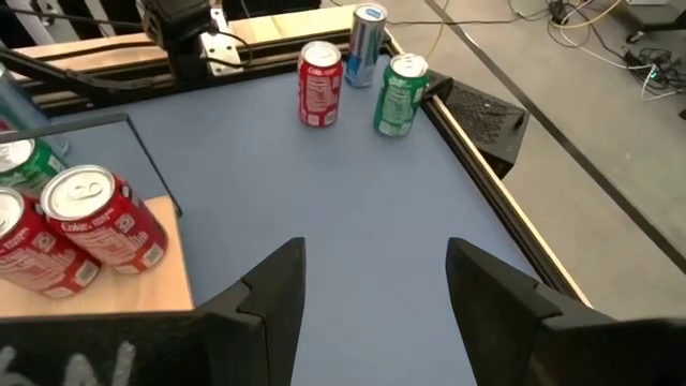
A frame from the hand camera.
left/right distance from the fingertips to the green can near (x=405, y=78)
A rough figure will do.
right by 7 cm
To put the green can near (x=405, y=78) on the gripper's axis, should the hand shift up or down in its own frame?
up
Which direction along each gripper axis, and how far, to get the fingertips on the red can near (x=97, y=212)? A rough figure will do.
left by 22 cm, down by 6 cm, forward by 16 cm
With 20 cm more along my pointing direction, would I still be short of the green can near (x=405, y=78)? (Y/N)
Y
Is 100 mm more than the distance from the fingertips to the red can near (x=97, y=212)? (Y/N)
N
